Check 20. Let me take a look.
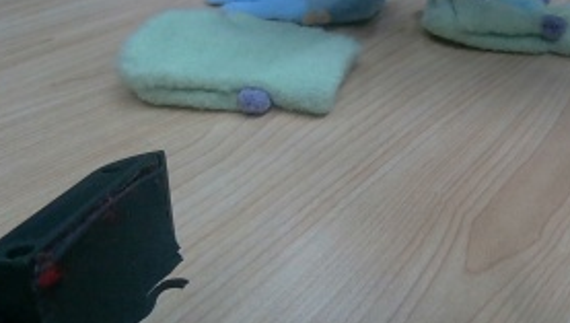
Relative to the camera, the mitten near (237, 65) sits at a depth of 225 millimeters.
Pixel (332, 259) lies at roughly 154 millimeters from the camera.
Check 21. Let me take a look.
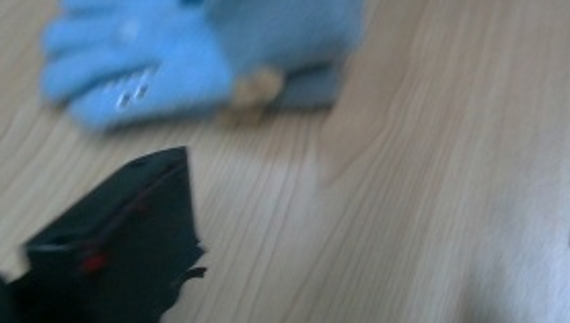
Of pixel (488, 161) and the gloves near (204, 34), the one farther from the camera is the gloves near (204, 34).
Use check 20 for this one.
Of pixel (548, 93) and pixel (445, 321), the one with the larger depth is pixel (548, 93).
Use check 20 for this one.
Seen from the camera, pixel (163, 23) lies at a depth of 243 millimeters.
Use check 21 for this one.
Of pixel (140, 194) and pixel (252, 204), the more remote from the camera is pixel (252, 204).
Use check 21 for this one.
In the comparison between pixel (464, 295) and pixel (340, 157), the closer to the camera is pixel (464, 295).
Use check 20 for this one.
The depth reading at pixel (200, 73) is 220 millimeters.
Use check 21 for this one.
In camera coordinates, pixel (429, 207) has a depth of 139 millimeters.
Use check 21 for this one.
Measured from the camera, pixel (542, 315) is 114 millimeters away.
